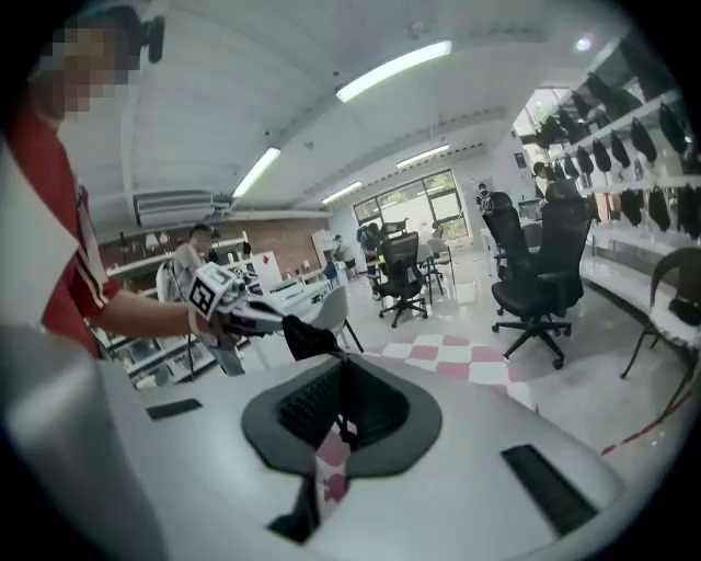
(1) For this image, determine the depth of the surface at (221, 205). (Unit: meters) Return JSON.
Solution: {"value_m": 2.676}
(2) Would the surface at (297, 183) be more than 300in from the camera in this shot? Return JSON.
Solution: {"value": false}
